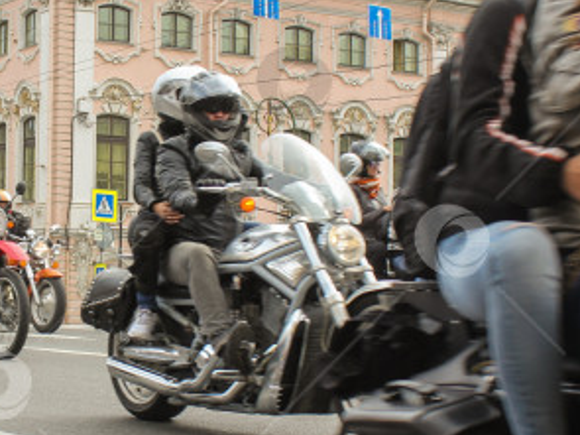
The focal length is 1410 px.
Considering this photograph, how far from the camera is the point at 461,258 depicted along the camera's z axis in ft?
9.04

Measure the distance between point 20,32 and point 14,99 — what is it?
2006 millimetres

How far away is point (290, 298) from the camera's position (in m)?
6.30

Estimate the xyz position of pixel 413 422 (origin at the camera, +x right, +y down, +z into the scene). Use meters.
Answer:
(0.23, 0.38, 2.67)

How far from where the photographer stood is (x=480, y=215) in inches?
110

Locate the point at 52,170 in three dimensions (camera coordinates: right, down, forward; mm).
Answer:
(-6883, -1384, 40639)

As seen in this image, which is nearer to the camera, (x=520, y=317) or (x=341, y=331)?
(x=520, y=317)

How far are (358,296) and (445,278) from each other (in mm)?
477

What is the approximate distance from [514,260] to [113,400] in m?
6.04

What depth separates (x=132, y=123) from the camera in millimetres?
41296

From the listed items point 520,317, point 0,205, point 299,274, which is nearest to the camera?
point 520,317

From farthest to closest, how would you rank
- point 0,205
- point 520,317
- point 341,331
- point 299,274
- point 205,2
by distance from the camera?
point 205,2 → point 0,205 → point 299,274 → point 341,331 → point 520,317

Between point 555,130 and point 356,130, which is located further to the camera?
point 356,130

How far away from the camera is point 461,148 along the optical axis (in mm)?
2860

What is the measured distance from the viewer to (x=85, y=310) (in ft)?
25.3

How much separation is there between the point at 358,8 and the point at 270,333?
39.2 meters

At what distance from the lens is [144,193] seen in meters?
7.16

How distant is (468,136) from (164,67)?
1526 inches

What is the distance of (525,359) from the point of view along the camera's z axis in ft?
8.26

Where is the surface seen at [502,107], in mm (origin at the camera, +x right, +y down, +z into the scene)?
(402, -210, 2794)

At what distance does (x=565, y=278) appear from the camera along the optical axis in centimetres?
257

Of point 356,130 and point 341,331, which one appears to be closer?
point 341,331

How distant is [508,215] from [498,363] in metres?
0.34
